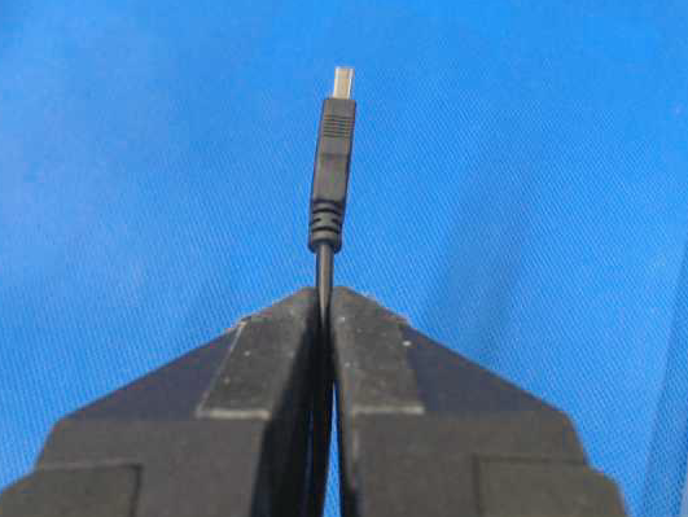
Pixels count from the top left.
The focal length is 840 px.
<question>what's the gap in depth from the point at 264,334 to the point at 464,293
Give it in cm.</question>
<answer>about 12.7 cm</answer>
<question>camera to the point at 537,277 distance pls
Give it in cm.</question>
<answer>about 25.1 cm</answer>
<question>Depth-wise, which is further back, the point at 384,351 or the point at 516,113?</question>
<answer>the point at 516,113</answer>
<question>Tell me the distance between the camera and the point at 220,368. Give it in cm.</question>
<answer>about 10.0 cm</answer>
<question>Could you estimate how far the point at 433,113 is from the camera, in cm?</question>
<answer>about 27.7 cm</answer>
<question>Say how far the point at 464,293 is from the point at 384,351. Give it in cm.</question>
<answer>about 14.1 cm</answer>
